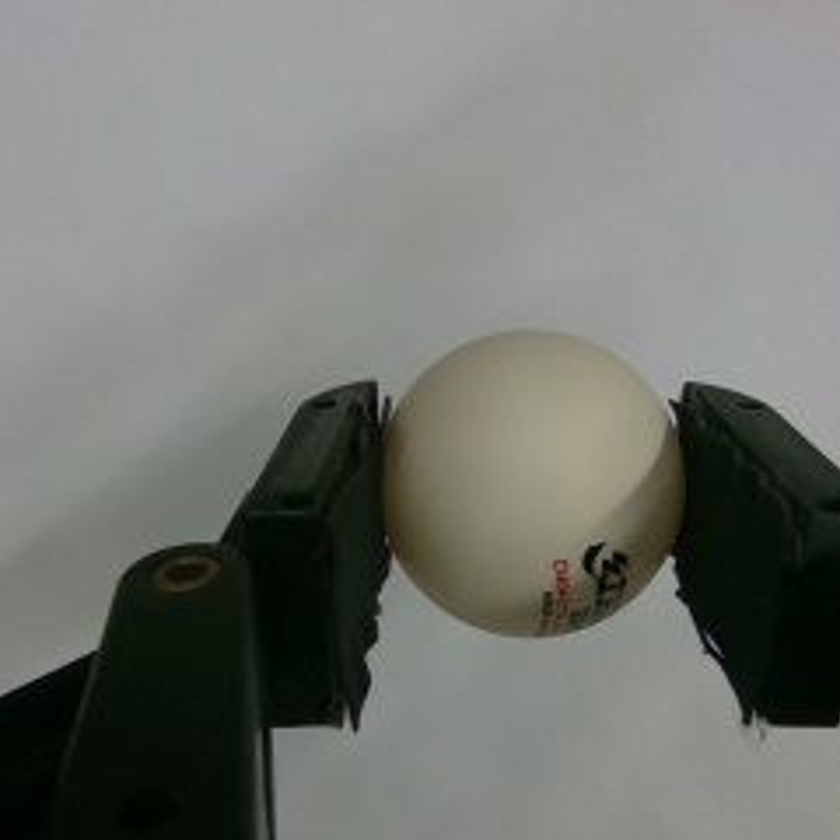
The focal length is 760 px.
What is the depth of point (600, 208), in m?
0.228
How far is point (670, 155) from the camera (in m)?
0.235
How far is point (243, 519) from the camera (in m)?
0.074
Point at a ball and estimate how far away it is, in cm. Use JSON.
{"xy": [533, 481], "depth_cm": 8.5}
